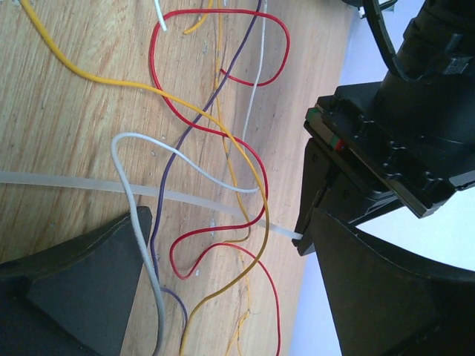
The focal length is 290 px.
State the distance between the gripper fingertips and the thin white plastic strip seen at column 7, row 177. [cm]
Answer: Around 9.1 cm
